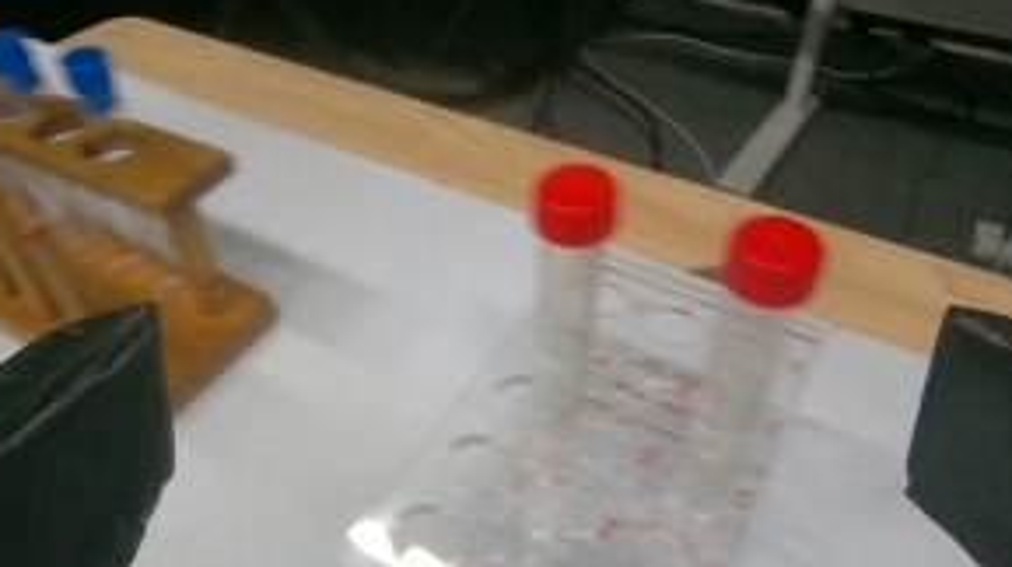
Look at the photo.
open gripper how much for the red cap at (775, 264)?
0.018 meters
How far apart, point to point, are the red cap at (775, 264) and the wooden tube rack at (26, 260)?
0.273 meters
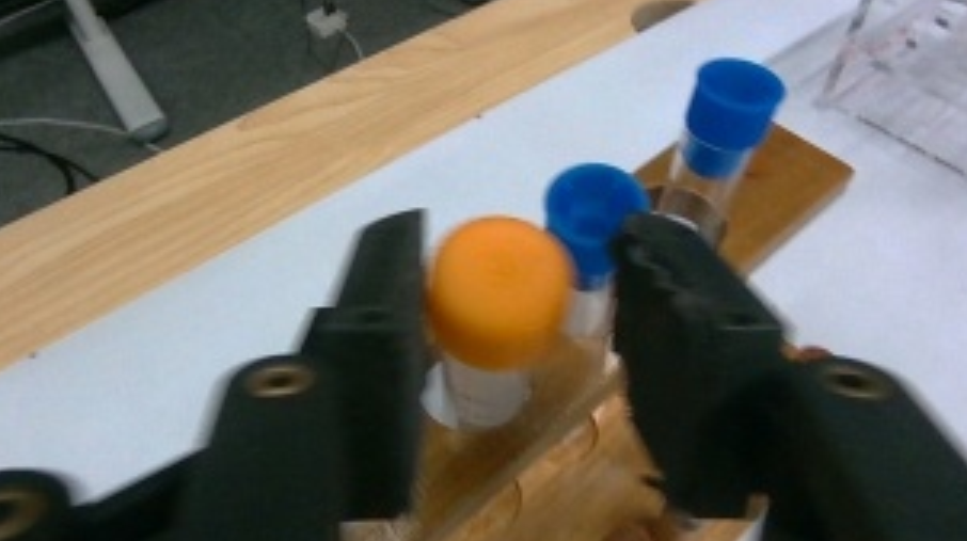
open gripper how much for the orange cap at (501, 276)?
0.019 meters
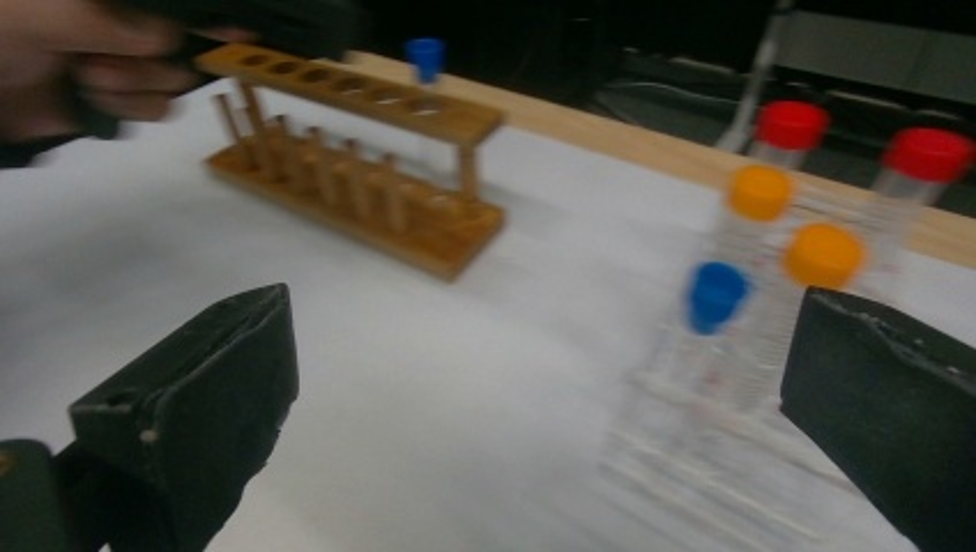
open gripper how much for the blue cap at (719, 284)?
0.014 meters
